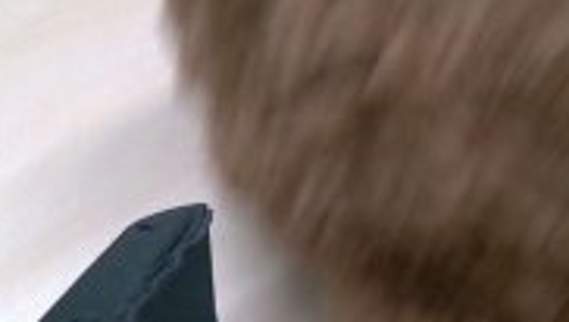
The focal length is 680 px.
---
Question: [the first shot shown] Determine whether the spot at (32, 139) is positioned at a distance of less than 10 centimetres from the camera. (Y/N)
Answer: N.

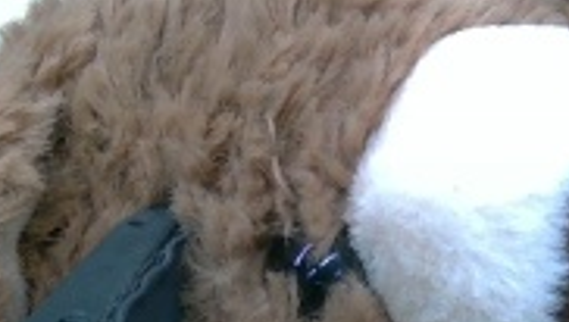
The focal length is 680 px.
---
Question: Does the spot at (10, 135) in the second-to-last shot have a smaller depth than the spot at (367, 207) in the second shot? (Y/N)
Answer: N.

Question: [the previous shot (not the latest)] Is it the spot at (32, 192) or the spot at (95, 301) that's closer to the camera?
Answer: The spot at (95, 301).

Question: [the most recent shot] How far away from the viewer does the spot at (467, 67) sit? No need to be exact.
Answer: 10 centimetres.

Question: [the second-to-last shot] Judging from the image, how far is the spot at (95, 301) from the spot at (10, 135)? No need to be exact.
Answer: 15 centimetres.

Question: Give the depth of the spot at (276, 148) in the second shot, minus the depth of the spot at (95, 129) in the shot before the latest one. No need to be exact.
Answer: -11 centimetres.

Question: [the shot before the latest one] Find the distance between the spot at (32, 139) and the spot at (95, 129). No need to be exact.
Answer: 2 centimetres.

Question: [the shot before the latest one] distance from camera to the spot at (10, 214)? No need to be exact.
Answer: 19 centimetres.

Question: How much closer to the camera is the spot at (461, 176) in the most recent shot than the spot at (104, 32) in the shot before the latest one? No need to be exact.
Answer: 15 centimetres.

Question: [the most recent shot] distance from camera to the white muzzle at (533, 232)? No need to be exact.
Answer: 9 centimetres.

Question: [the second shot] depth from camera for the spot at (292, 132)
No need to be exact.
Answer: 11 centimetres.

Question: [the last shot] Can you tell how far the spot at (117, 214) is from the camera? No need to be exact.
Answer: 10 centimetres.

